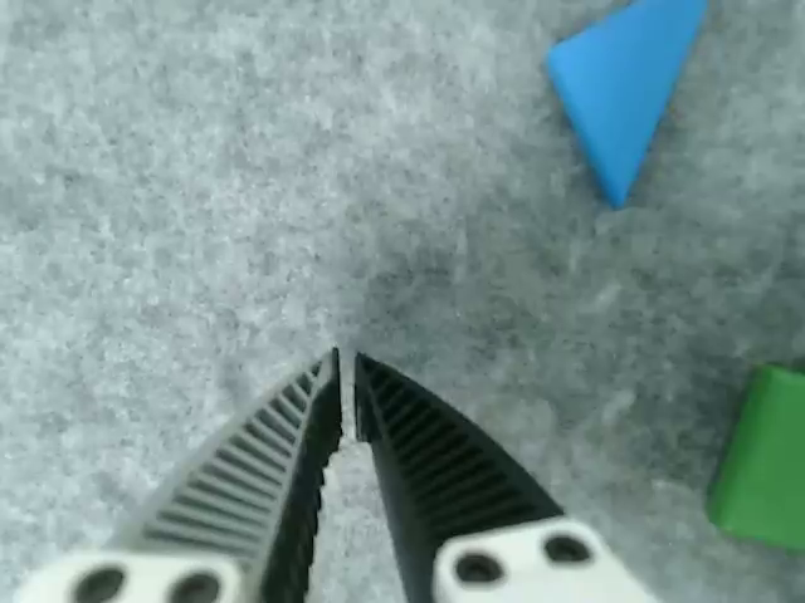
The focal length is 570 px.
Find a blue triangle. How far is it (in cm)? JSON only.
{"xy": [625, 76], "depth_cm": 10.8}
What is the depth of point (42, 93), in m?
0.13
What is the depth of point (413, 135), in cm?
12.3
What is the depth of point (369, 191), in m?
0.13
